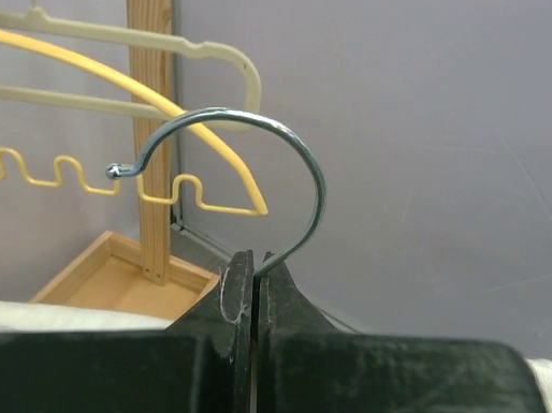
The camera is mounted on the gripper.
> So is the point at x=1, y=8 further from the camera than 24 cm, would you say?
Yes.
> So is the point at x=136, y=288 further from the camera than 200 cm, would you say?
No.
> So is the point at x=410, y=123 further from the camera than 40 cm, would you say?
Yes.
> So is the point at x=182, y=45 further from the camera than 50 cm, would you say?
No.
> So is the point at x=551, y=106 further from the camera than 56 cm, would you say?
No.
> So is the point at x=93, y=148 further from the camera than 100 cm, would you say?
No.
